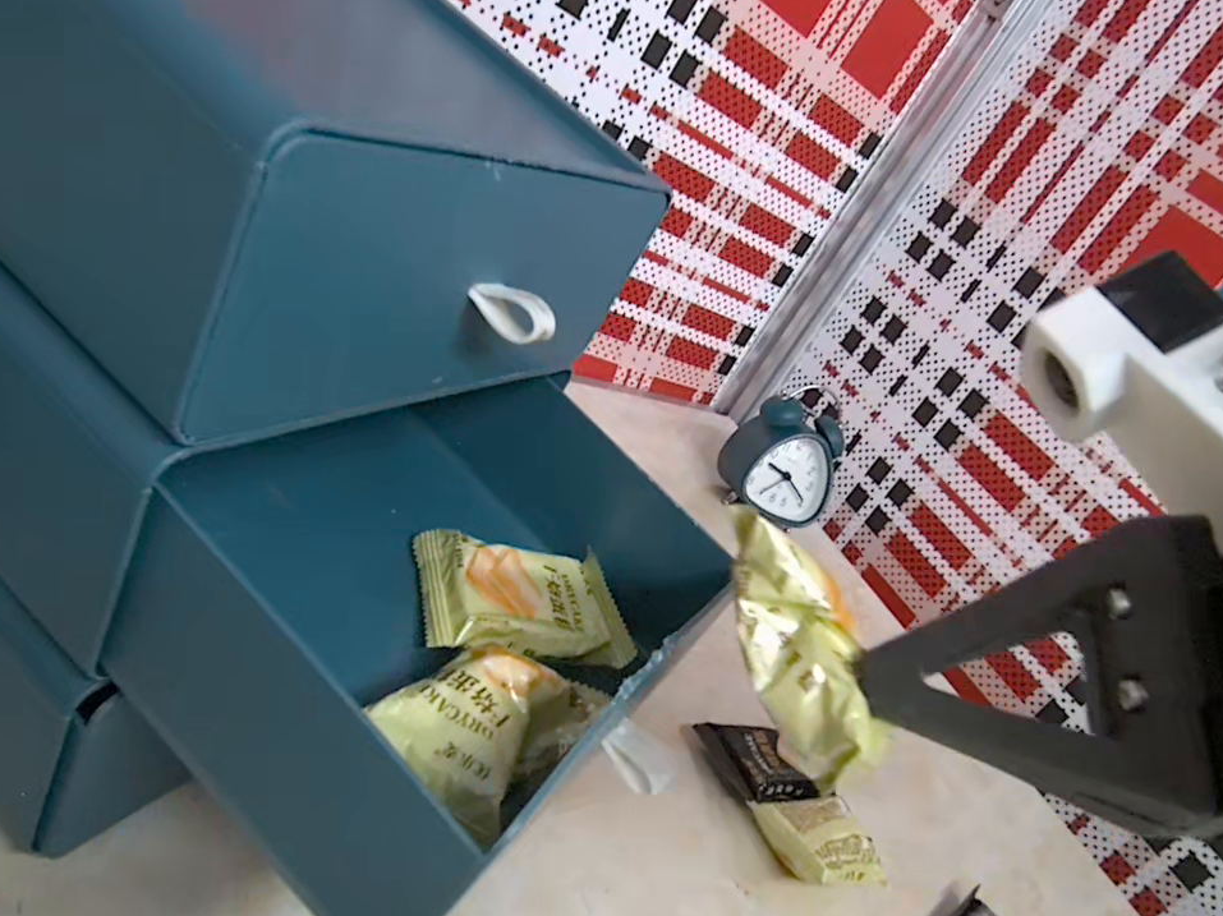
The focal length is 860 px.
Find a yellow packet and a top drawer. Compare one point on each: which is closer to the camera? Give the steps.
Yellow packet: at (522, 599), depth ≈ 31.8 cm
Top drawer: at (215, 120), depth ≈ 15.7 cm
Compare the depths: 15.7 < 31.8
Answer: top drawer
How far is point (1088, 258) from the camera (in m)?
0.727
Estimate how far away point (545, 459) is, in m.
0.365
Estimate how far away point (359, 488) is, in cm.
33.1
